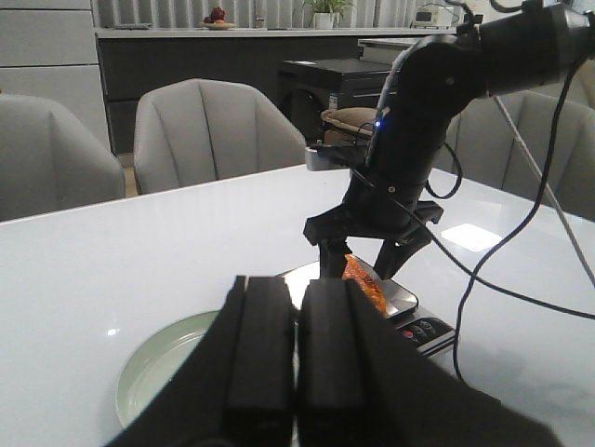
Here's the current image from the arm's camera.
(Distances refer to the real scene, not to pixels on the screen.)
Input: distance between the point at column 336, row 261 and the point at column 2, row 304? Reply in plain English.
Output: The Euclidean distance from the point at column 336, row 261 to the point at column 2, row 304 measures 43.5 centimetres.
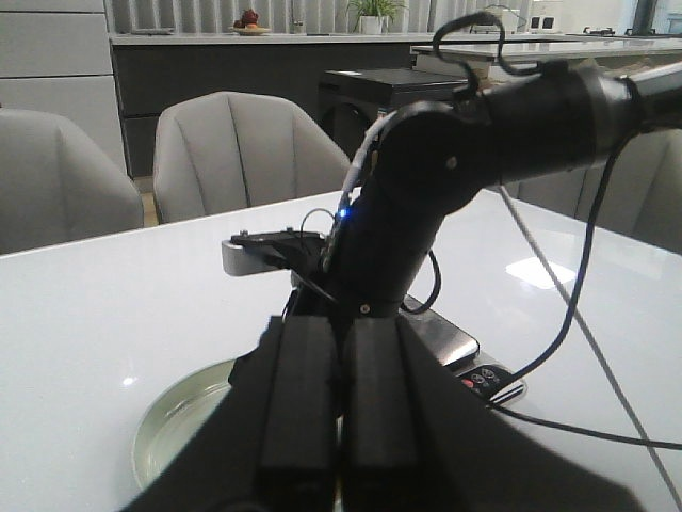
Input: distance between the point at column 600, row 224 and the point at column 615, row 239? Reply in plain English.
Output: The Euclidean distance from the point at column 600, row 224 to the point at column 615, row 239 measures 34.5 centimetres.
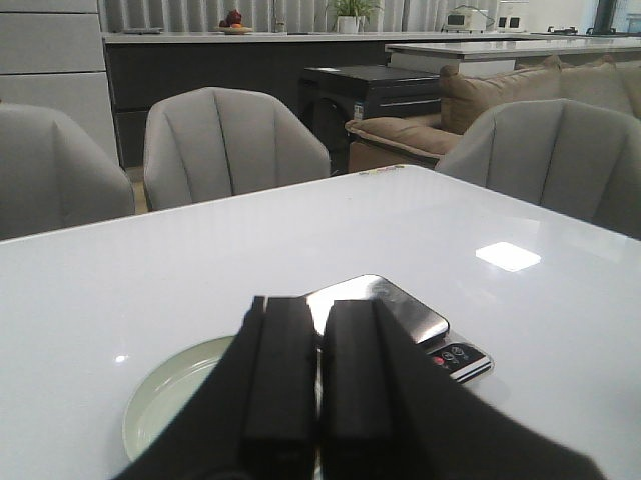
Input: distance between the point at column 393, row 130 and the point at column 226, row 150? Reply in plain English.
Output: The Euclidean distance from the point at column 393, row 130 to the point at column 226, row 150 measures 86.1 centimetres.
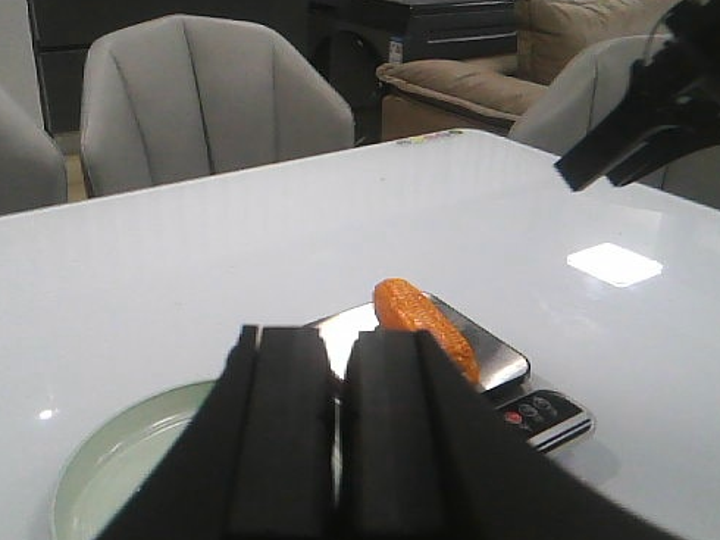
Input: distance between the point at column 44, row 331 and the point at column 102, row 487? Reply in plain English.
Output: The Euclidean distance from the point at column 44, row 331 to the point at column 102, row 487 measures 22.6 centimetres.
